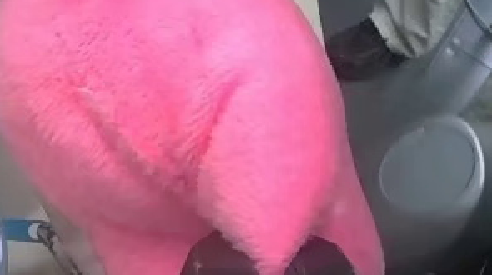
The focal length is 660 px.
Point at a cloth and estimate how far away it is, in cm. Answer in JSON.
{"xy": [165, 100], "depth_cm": 8.8}
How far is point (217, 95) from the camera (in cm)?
8.7
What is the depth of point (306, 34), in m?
0.10
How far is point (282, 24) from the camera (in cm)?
9.3
